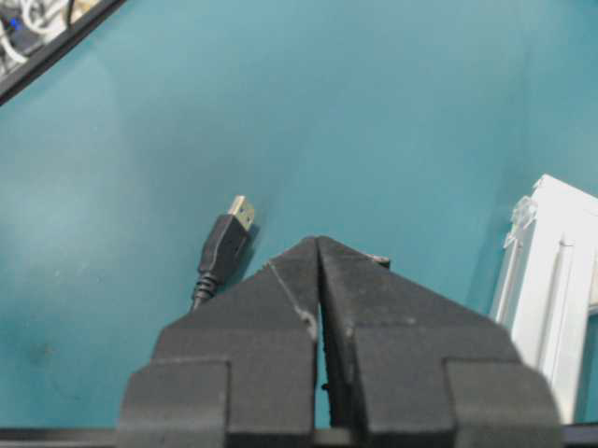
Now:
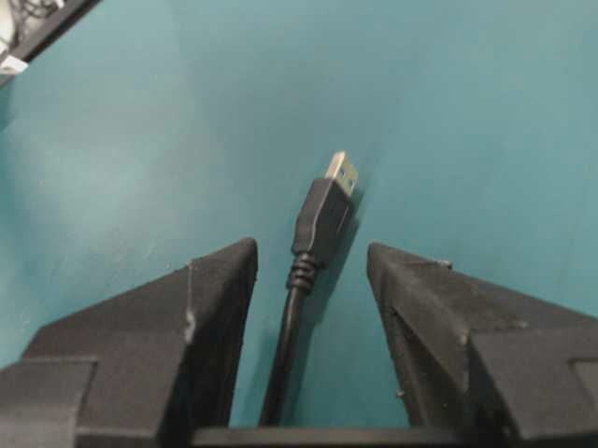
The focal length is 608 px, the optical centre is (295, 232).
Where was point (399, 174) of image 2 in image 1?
[288, 214]
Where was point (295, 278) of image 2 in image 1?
[199, 291]
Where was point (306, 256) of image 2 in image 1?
[208, 274]
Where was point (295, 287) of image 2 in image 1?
[199, 298]
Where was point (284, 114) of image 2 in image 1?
[199, 163]
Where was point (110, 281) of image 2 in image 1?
[50, 291]
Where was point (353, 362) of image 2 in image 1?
hidden
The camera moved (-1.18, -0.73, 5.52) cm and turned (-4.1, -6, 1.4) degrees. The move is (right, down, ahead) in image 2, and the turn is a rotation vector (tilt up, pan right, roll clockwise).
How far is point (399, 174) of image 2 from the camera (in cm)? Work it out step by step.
Same point in image 1: (288, 214)
Lens distortion: small
Without the rotation = (288, 214) rotated by (4.1, 6, -1.4) degrees = (351, 169)
Disparity in x = 351 - 399 = -48 px
Pixels from centre = 351 - 295 = 56 px
Depth = (focal length * move right - pixels from centre * move ahead) / disparity = (608 * (-1.18) - 56 * 5.52) / (-48) = (-717.44 - 309.12) / (-48) = -1026.56 / (-48) = 21.4 cm
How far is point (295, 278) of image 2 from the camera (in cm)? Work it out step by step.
Same point in image 1: (199, 291)
Lens distortion: small
Without the rotation = (199, 291) rotated by (4.1, 6, -1.4) degrees = (265, 248)
Disparity in x = 265 - 295 = -30 px
Pixels from centre = 265 - 295 = -30 px
Depth = (focal length * move right - pixels from centre * move ahead) / disparity = (608 * (-1.18) - (-30) * 5.52) / (-30) = (-717.44 - (-165.6)) / (-30) = -551.84 / (-30) = 18.4 cm
